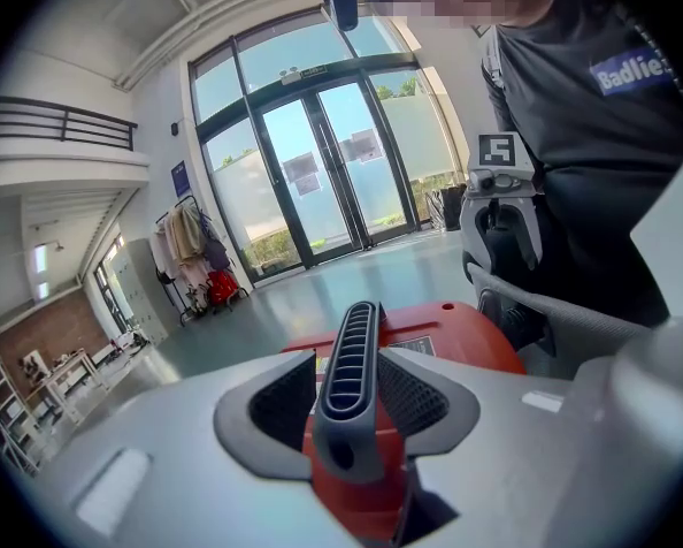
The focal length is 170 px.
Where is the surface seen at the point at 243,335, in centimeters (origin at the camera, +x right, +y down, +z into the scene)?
(-75.9, 48.0, 121.6)

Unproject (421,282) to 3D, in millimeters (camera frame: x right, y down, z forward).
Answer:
(510, 58, 1049)

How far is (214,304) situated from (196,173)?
1732 mm

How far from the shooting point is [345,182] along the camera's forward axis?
6.717ft

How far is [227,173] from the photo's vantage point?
1.986m

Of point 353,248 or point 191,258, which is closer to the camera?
point 191,258

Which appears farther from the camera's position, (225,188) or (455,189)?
(225,188)

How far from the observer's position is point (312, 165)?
1.977m

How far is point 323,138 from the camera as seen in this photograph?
6.095 feet

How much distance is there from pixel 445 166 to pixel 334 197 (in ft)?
5.436

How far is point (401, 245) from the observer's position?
1896 millimetres

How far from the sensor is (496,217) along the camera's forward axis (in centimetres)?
19.5

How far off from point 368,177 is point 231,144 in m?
2.002

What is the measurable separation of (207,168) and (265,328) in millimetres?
2449

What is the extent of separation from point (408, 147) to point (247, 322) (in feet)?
9.076

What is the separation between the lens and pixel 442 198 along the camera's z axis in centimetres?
168.4

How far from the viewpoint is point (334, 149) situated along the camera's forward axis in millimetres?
1906

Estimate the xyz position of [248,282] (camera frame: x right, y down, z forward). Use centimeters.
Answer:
(-134.8, 13.4, 237.6)

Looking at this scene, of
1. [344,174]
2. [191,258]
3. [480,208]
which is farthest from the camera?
[344,174]

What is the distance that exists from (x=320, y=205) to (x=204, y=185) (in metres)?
1.640

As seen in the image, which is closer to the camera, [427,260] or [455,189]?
[427,260]

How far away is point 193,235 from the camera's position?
1.587 metres

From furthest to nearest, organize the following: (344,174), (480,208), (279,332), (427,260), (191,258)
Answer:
(344,174)
(191,258)
(427,260)
(279,332)
(480,208)
